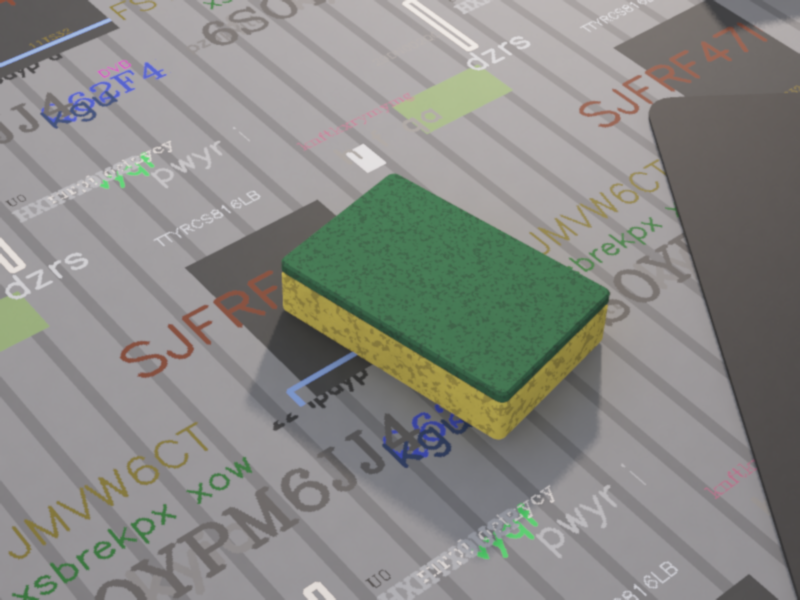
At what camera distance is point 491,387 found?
0.580 metres

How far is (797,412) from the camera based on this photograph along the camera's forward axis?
60.8 cm

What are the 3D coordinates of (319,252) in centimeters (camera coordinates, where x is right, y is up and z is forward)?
(-3.2, 1.9, 62.8)

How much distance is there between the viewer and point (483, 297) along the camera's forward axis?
0.612 metres

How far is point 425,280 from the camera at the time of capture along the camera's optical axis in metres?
0.618

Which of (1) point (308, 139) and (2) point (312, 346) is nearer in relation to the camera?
(2) point (312, 346)

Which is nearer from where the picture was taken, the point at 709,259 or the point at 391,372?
the point at 391,372

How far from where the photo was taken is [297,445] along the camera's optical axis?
0.594 meters

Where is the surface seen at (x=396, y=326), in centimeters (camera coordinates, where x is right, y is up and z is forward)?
(-0.1, -1.0, 60.0)

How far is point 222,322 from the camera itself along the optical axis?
2.094 ft

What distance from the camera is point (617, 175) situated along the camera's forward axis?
0.708 metres

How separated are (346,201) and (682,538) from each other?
0.217 m

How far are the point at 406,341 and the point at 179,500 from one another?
10.3 cm

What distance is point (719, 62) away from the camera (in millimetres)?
768

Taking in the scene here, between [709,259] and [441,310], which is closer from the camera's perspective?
[441,310]

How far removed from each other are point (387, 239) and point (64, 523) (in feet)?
0.555

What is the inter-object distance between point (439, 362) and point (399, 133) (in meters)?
0.167

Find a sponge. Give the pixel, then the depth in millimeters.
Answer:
[445, 303], 609 millimeters
